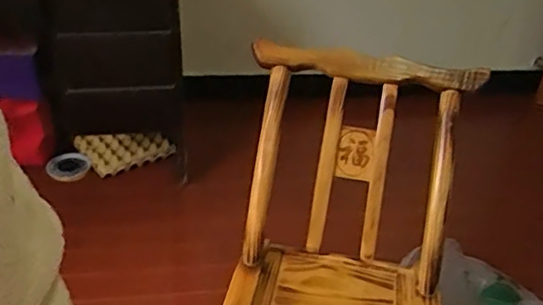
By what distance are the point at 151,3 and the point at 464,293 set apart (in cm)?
101.3

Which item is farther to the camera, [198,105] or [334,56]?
[198,105]

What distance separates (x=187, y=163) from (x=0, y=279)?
64.22 inches

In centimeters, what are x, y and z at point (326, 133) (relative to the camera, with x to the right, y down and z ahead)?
(10.1, -3.4, 109.8)

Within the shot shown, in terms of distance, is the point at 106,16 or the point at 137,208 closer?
the point at 106,16

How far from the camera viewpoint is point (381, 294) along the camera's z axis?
106.7 centimetres

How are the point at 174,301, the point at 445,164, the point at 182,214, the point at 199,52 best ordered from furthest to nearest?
the point at 199,52 > the point at 182,214 > the point at 174,301 > the point at 445,164

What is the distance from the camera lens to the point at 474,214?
1.613m

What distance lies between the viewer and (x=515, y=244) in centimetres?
159.7

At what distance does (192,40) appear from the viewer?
6.650 ft

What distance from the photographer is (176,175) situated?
1.848 meters

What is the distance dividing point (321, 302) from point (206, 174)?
85.8 cm

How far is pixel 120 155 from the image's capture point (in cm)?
187.1

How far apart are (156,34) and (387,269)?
846mm

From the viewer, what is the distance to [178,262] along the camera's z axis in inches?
63.36

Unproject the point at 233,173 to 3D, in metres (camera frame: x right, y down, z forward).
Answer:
(-0.114, 0.065, 1.773)

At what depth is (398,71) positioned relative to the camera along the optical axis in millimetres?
1050

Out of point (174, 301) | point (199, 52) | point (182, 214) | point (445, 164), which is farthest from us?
point (199, 52)

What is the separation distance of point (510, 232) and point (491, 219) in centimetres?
6.3

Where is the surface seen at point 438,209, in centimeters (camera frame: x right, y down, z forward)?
(29.3, 10.1, 104.4)

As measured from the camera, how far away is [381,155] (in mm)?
1057

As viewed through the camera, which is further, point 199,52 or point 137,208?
point 199,52

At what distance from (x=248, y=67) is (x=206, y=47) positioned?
0.175 m
